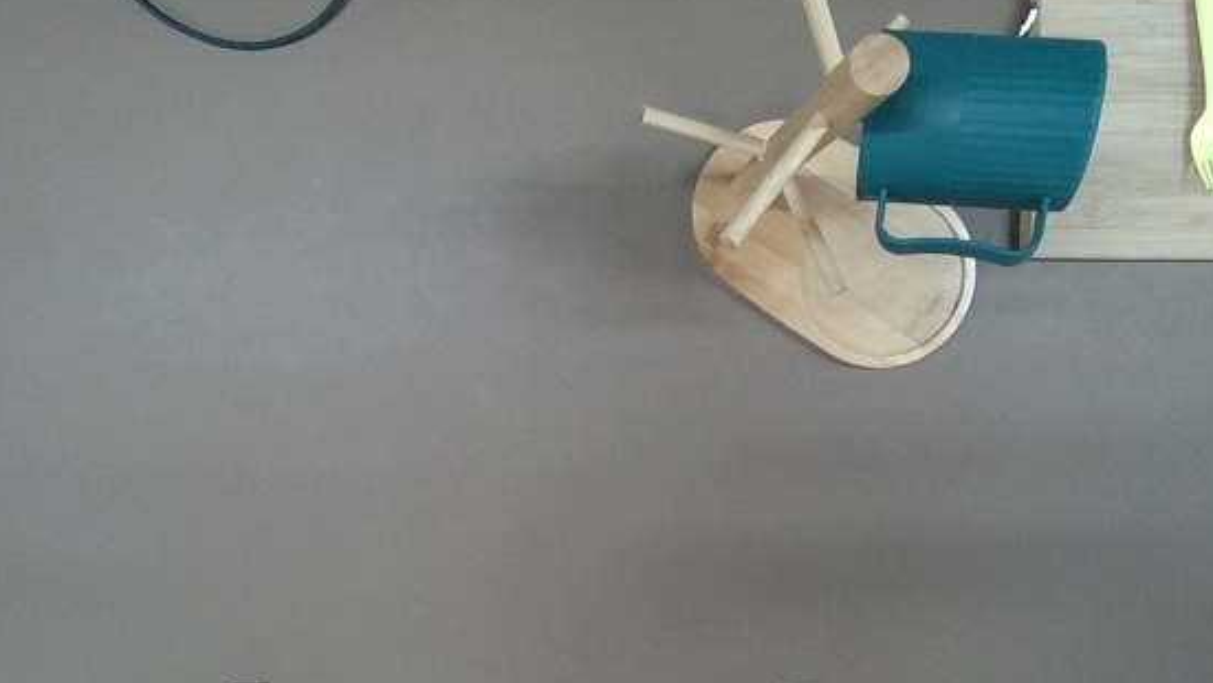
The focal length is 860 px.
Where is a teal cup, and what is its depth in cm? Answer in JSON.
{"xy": [991, 122], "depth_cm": 37.6}
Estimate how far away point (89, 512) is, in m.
0.65
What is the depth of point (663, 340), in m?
0.64
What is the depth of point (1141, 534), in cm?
64.5
